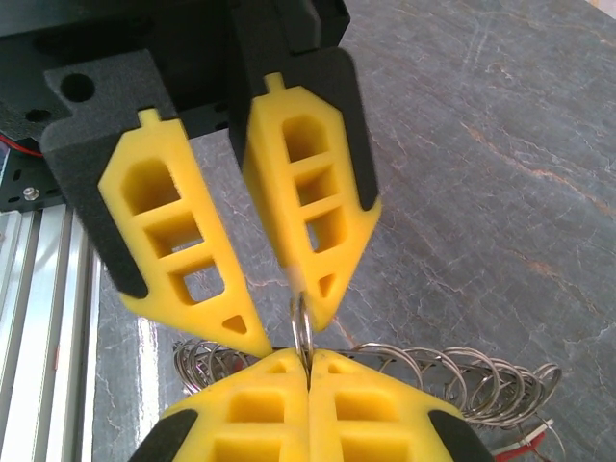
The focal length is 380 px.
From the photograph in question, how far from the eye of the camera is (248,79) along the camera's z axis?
84 millimetres

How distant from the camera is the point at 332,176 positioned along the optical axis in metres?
0.096

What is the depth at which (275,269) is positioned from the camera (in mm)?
318

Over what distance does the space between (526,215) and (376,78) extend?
9.68 inches

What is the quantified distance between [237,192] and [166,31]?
0.288 metres

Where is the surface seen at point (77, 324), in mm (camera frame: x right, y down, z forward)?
(-187, 77, 297)

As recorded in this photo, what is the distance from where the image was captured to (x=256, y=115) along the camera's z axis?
87 millimetres

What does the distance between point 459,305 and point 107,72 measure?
28.4 cm

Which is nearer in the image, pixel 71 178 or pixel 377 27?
pixel 71 178

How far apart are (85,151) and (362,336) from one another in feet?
0.802

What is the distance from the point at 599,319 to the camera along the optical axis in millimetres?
284

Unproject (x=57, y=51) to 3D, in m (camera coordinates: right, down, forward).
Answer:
(-0.052, -0.036, 0.076)

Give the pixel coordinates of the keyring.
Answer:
[433,377]

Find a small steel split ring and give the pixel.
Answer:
[301, 321]

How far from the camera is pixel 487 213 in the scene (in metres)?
0.345

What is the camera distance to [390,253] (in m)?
0.324

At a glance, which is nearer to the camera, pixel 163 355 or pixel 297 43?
pixel 297 43

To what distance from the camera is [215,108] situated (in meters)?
0.123

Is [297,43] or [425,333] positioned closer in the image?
[297,43]
